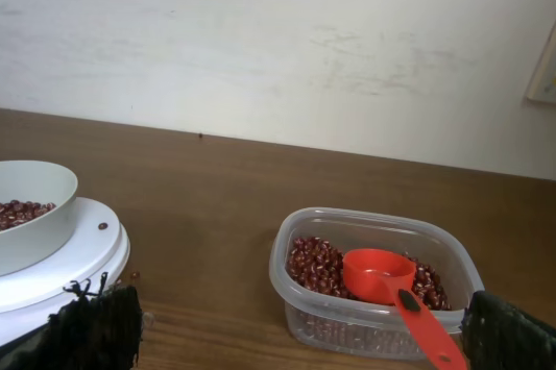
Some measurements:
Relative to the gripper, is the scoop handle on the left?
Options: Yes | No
No
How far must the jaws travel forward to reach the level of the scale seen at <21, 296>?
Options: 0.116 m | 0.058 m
0.116 m
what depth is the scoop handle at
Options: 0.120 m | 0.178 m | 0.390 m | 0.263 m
0.178 m
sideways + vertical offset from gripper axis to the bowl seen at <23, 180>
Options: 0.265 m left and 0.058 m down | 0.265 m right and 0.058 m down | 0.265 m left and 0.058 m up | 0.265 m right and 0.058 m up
0.265 m left and 0.058 m down
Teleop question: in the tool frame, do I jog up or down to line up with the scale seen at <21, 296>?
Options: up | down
down
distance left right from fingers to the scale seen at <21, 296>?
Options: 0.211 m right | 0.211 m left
0.211 m left
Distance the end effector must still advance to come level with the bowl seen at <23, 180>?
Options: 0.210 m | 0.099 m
0.210 m
